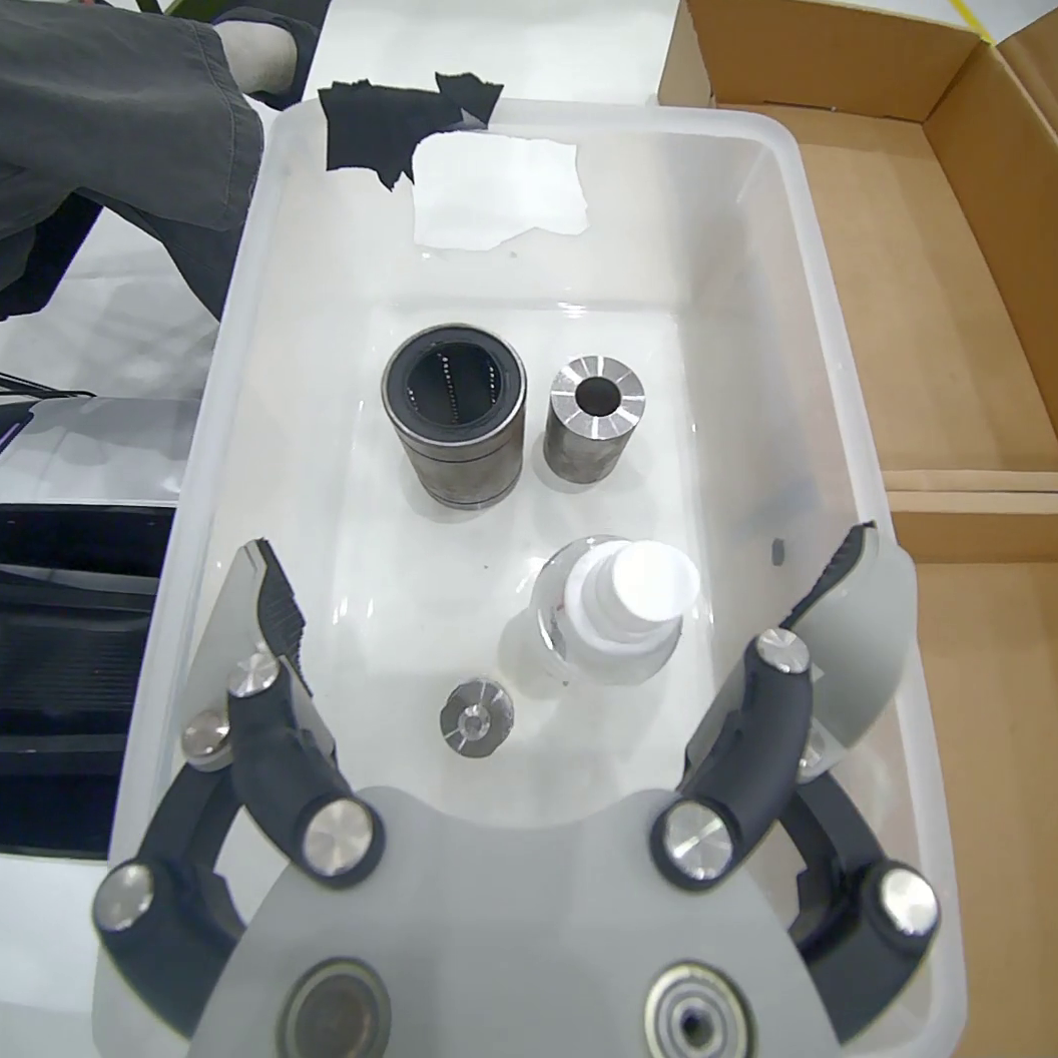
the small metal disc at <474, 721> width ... 24 millimeters
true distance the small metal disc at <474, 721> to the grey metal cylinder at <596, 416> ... 126 millimeters
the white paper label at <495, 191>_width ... 45 millimeters
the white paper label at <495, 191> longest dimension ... 72 millimeters
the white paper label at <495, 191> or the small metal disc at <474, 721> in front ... the small metal disc
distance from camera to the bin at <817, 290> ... 154 millimeters
